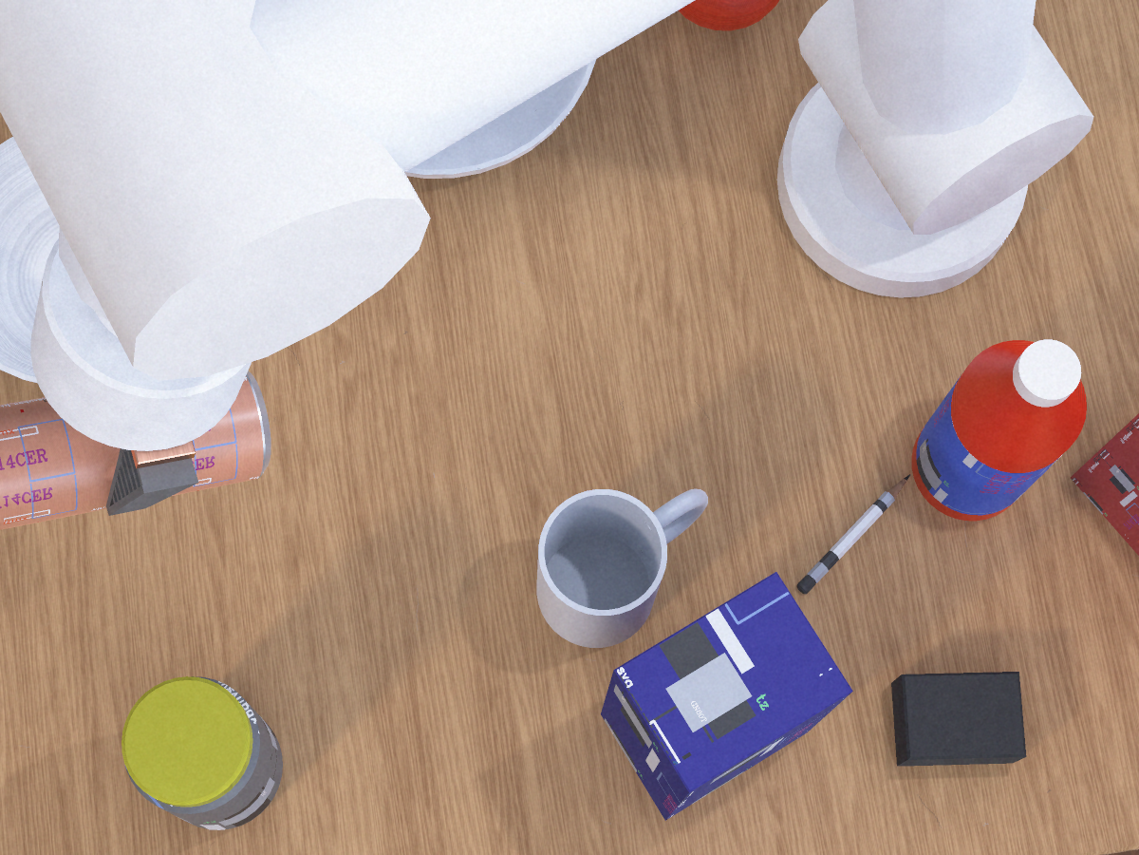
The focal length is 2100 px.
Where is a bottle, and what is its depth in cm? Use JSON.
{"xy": [999, 427], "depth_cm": 103.7}
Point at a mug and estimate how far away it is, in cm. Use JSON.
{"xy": [606, 562], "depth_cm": 115.9}
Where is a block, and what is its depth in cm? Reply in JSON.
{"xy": [958, 718], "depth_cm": 111.0}
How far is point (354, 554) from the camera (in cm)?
116.1
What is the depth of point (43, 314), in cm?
78.2
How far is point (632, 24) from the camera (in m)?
0.683
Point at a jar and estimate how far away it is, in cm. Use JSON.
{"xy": [201, 752], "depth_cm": 100.2}
